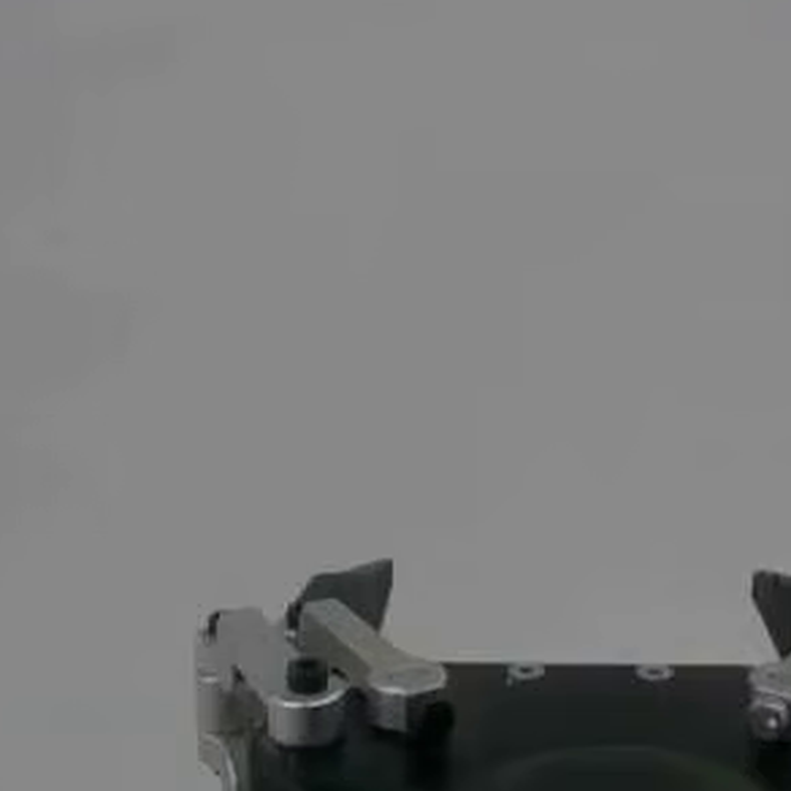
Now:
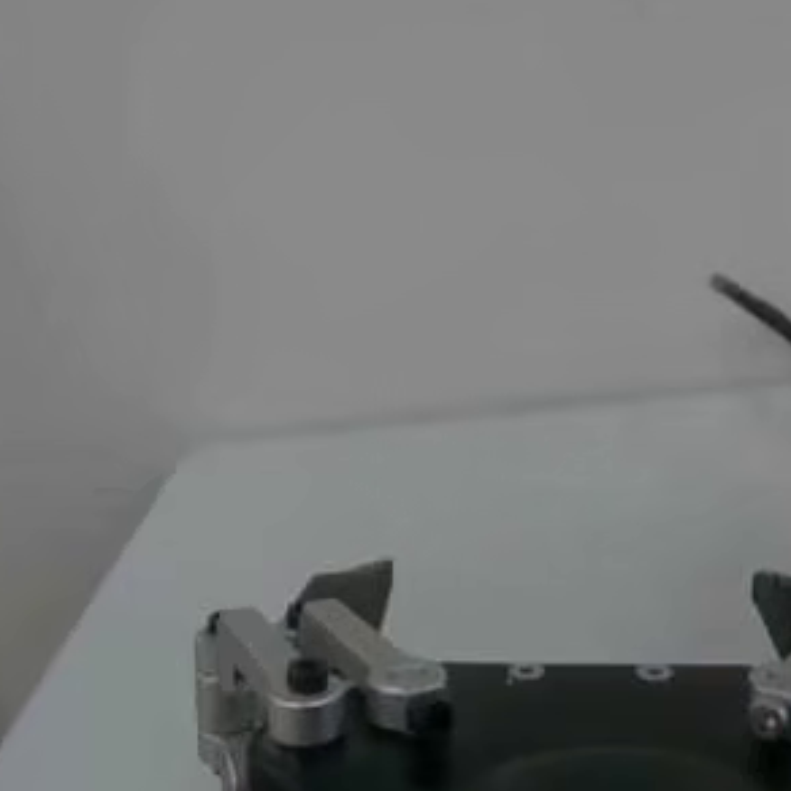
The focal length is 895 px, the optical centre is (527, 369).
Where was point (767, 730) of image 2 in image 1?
on the gripper
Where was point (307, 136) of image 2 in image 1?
[106, 760]
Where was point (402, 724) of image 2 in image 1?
on the gripper
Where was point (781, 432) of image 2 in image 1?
out of view
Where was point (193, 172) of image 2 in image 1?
out of view
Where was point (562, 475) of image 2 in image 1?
out of view
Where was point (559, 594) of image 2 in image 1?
out of view
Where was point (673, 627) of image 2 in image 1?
out of view
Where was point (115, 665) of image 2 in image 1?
out of view
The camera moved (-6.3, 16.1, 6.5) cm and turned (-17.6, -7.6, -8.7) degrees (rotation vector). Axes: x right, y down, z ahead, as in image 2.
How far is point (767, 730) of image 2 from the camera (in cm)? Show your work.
Match in image 1: it moves with the camera, so can't triangulate
Depth by eye ≈ 14.9 cm
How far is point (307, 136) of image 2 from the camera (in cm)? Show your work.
Match in image 1: (106, 760)
Lens distortion: small
Without the rotation = (106, 760) rotated by (17.6, 7.6, 8.7) degrees = (239, 402)
Disparity in y = 402 - 136 = 266 px
Pixels from centre = 402 - 369 = 33 px
Depth = (focal length * move down - pixels from centre * move ahead) / disparity = (895 * 16.1 - 33 * 6.5) / 266 = (14409.5 - 214.5) / 266 = 14195 / 266 = 53.4 cm
